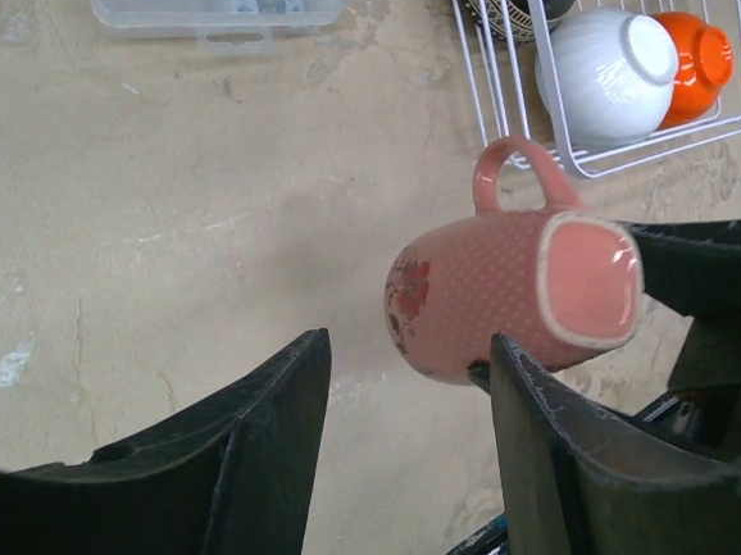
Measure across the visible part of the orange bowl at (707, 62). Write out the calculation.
True size ≈ 9.1 cm
Opposite edges: (692, 14), (698, 116)
Apparent size = sqrt((698 - 692)^2 + (116 - 14)^2) = 102 px
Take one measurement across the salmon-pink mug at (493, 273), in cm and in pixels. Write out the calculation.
True size ≈ 7.9 cm
Opposite edges: (446, 226), (581, 361)
Apparent size = sqrt((581 - 446)^2 + (361 - 226)^2) = 191 px
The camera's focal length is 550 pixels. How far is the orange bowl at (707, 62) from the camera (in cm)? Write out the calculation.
Depth = focal length * true size / apparent size = 550 * 9.1 / 102 = 49.1 cm
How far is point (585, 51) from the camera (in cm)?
40.3
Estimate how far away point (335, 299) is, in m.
0.379
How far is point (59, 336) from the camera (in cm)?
29.2
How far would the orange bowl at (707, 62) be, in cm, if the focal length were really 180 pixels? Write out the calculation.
Depth = focal length * true size / apparent size = 180 * 9.1 / 102 = 16.1 cm
